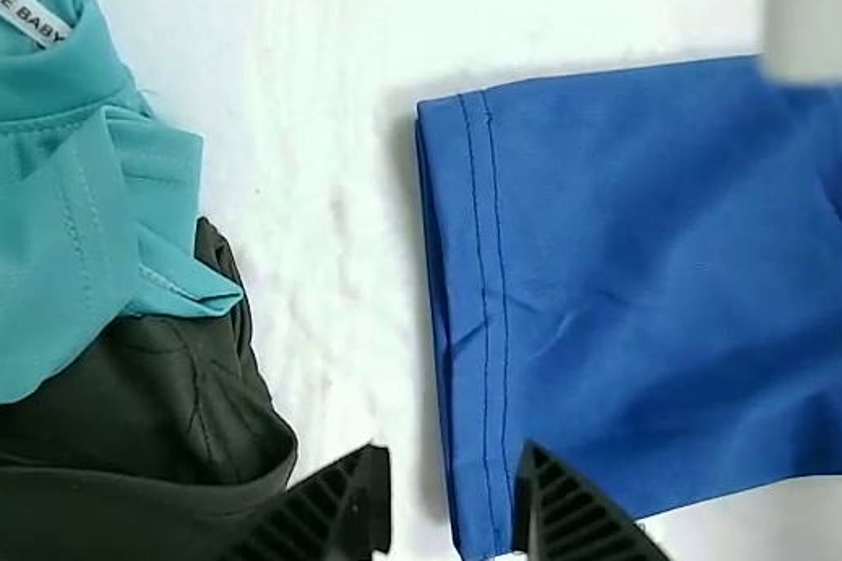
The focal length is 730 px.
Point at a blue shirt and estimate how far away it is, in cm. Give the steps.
Position in the image: (667, 286)
Endpoints: (672, 65), (715, 496)
Size in the image = sqrt((715 - 672)^2 + (496 - 65)^2) = 433 px
Actual size: about 14.0 cm
Depth = focal length * actual size / size in the image = 730 * 14.0 / 433 = 23.6 cm
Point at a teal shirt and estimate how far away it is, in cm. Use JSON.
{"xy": [17, 222], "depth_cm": 18.5}
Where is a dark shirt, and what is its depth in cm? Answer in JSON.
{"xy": [115, 449], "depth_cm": 23.3}
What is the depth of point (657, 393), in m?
0.25
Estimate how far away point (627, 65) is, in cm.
23.4
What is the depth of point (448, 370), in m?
0.25
